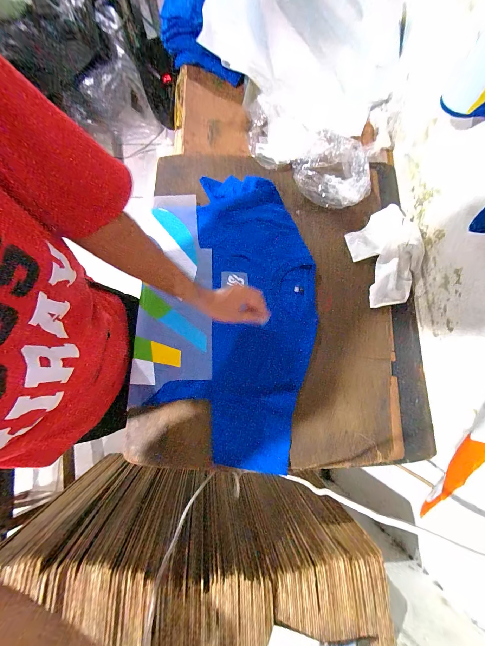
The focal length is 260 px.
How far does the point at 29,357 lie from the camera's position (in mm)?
259

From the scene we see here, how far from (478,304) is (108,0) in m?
2.307

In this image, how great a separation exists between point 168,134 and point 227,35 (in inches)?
40.27

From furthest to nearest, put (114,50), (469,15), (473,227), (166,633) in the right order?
(114,50) > (469,15) > (166,633) > (473,227)

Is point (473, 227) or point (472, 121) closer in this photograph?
point (473, 227)

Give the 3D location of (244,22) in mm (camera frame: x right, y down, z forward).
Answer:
(5, -866, 734)

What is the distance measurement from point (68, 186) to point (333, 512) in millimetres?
872

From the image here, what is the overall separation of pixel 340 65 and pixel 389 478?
1.270m

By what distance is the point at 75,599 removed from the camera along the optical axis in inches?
18.09

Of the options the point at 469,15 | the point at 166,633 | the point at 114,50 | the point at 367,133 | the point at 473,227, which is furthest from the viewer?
the point at 114,50

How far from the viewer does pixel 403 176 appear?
2.296ft

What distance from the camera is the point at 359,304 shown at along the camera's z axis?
25.03 inches

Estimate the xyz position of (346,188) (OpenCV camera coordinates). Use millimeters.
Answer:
(285, -370, 698)

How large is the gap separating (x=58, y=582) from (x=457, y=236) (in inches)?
40.25

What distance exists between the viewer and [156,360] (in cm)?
58.1

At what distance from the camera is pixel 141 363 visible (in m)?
0.574

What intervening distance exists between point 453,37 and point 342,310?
0.630 meters

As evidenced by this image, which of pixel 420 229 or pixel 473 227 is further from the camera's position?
pixel 420 229

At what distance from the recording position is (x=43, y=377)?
0.266m

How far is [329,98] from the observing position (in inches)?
32.30

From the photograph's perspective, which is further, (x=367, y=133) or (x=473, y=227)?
(x=367, y=133)

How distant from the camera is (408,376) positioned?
622 mm

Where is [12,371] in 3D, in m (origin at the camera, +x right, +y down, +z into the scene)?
(-0.215, 0.046, 0.240)
